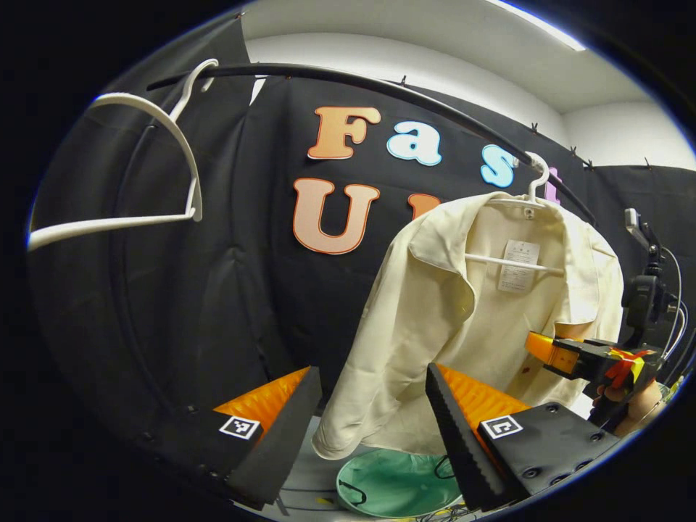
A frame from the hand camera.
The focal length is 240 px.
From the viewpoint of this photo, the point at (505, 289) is 17.6 centimeters away.
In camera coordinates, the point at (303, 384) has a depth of 11.1 centimeters.
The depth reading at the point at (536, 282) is 16.1 centimeters.
